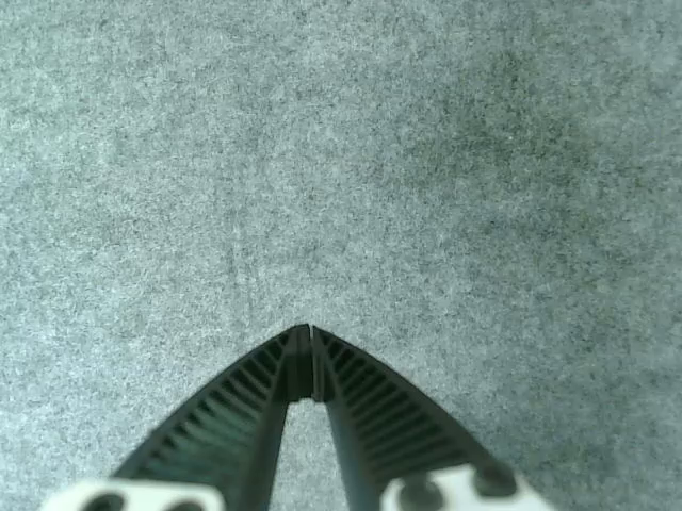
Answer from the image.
- Measure the point at (x=394, y=238) to the point at (x=486, y=327), straight line. I need it in metres. Return JSON.
- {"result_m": 0.066}
- Could you check if the point at (x=206, y=294) is closer to the camera than 0.4 m? Return JSON.
- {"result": true}
- What's the camera's distance to the point at (x=486, y=327) in metres? Return JSON.
- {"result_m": 0.249}
- Check whether the distance from the camera to the point at (x=394, y=238) is below 0.1 m. Return JSON.
- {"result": false}
- What is the distance between the camera and the point at (x=224, y=310) in metres? Return JSON.
- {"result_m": 0.259}
- How far is the point at (x=604, y=358) located from the point at (x=266, y=197) in metres? Return JSON.
- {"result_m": 0.192}
- Give the depth of the point at (x=542, y=250) relative to the camera. I need it in metres. Return JSON.
- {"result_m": 0.244}
- The point at (x=206, y=294) and the point at (x=224, y=310): distance in metres? Return JSON.
- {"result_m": 0.013}
